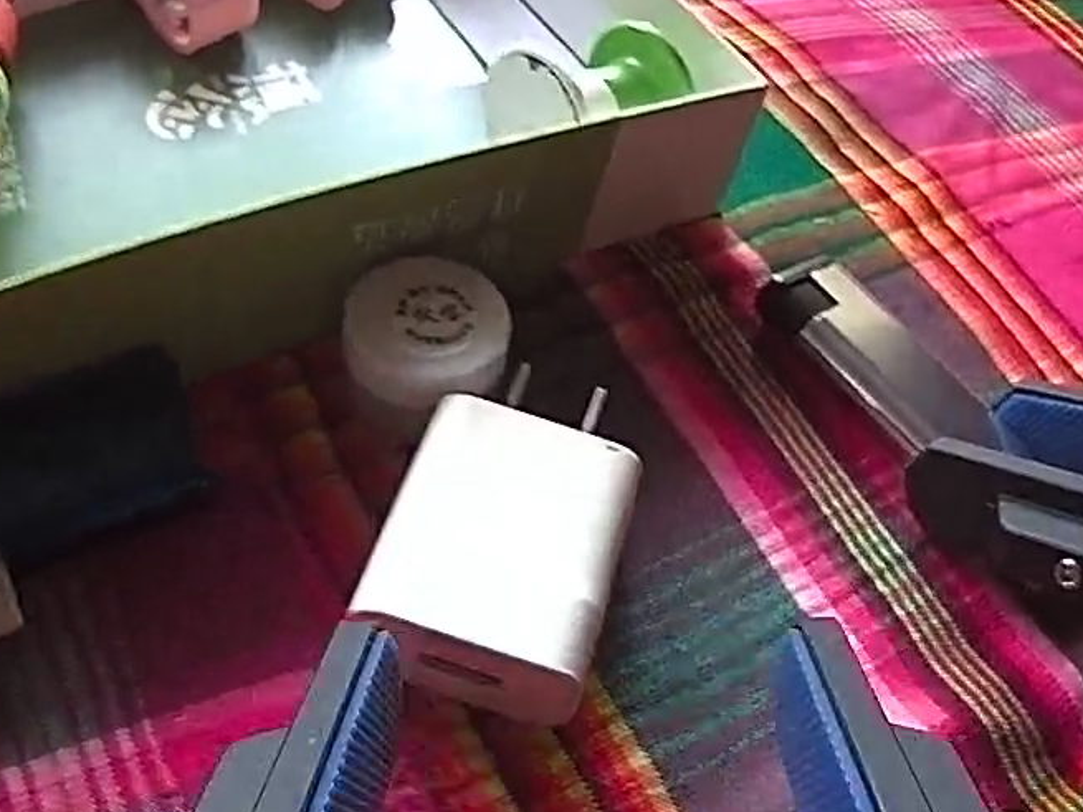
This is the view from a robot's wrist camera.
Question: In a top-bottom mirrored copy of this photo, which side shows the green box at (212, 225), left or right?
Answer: left

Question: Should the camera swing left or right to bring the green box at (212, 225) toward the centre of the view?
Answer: left

